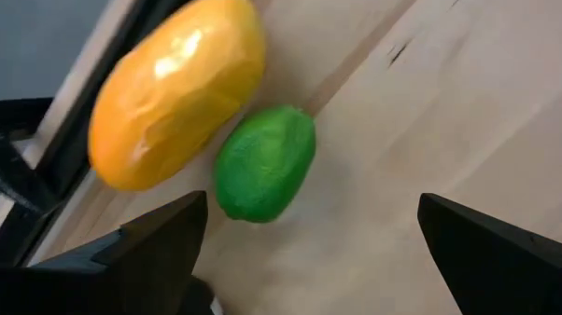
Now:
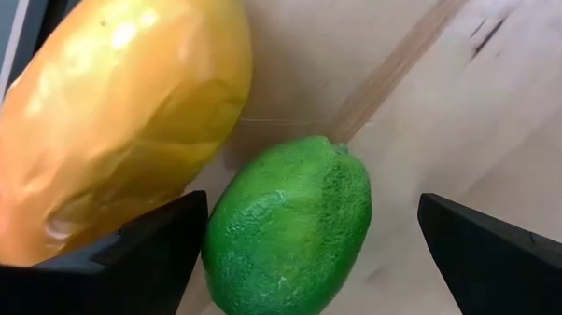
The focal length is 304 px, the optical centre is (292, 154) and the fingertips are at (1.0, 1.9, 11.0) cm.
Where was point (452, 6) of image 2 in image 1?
[379, 34]
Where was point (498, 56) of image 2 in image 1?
[404, 63]
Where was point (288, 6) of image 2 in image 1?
[286, 28]
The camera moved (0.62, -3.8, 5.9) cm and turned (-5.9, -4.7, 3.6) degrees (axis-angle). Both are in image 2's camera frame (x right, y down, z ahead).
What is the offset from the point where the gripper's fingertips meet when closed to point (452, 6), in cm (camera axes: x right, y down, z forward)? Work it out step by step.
In image 1: (379, 34)
Lens distortion: small
With the camera's turn undone = (379, 34) rotated by (5.9, 4.7, -3.6) degrees = (402, -14)
Disparity in x = 402 - 452 = -50 px
Pixels from centre = 402 - 292 = 110 px
Depth = (focal length * move right - pixels from centre * move ahead) / disparity = (304 * 0.62 - 110 * 5.9) / (-50) = (188.48 - 649) / (-50) = -460.52 / (-50) = 9.2 cm
Right of the camera = (x - centre x) * depth / focal length = (452 - 292) * 9.2 / 304 = 4.8 cm
Down from the camera = (y - centre y) * depth / focal length = (6 - 154) * 9.2 / 304 = -4.5 cm
From the fingertips = (right, down, depth) - fingertips = (4.8, -4.5, 9.2) - (1.0, 1.9, 11.0) = (3.8, -6.4, -1.8) cm
Between the fingers? no
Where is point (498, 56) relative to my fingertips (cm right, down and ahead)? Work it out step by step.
In image 1: (404, 63)
Lens distortion: small
With the camera's turn undone = (404, 63) rotated by (5.9, 4.7, -3.6) degrees = (431, 15)
Disparity in x = 431 - 498 = -67 px
Pixels from centre = 431 - 292 = 139 px
Depth = (focal length * move right - pixels from centre * move ahead) / disparity = (304 * 0.62 - 139 * 5.9) / (-67) = (188.48 - 820.1) / (-67) = -631.62 / (-67) = 9.4 cm
Right of the camera = (x - centre x) * depth / focal length = (498 - 292) * 9.4 / 304 = 6.4 cm
Down from the camera = (y - centre y) * depth / focal length = (56 - 154) * 9.4 / 304 = -3.0 cm
From the fingertips = (right, down, depth) - fingertips = (6.4, -3.0, 9.4) - (1.0, 1.9, 11.0) = (5.4, -4.9, -1.6) cm
Between the fingers? no
